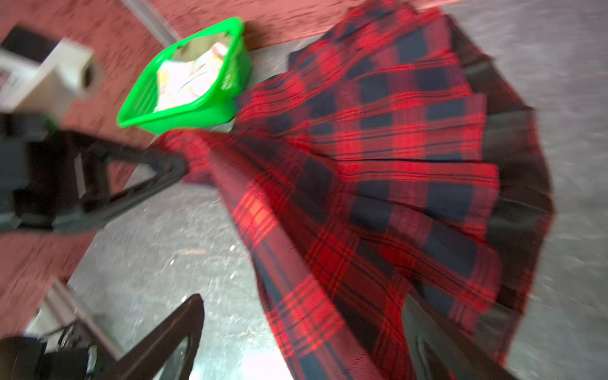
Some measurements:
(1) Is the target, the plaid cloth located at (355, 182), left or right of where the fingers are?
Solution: right
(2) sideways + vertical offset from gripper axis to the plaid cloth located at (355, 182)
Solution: right: 7.9 cm; down: 4.3 cm
